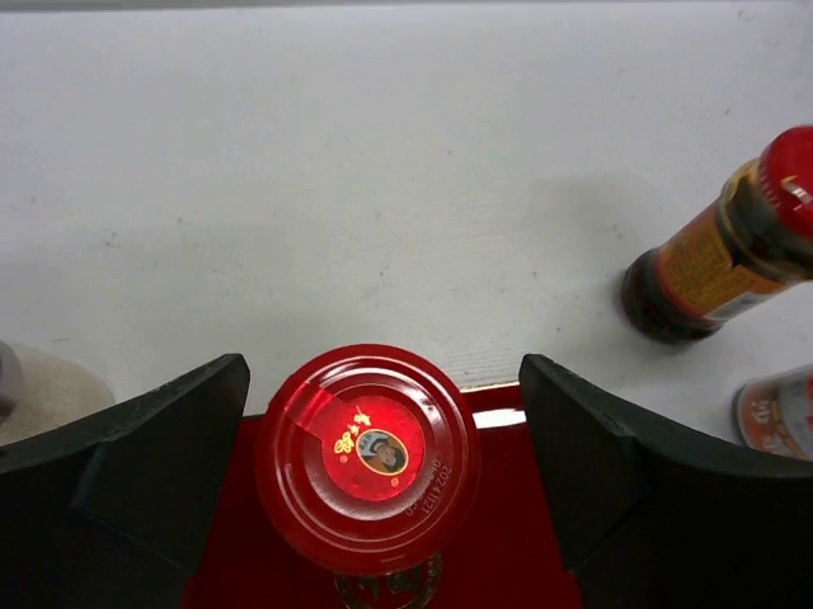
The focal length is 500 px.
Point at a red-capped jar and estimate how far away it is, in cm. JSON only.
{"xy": [369, 447], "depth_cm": 14.4}
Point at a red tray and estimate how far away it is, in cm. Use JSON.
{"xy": [501, 561], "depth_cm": 25.9}
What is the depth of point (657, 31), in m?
0.449
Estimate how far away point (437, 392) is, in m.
0.152
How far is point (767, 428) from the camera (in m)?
0.281
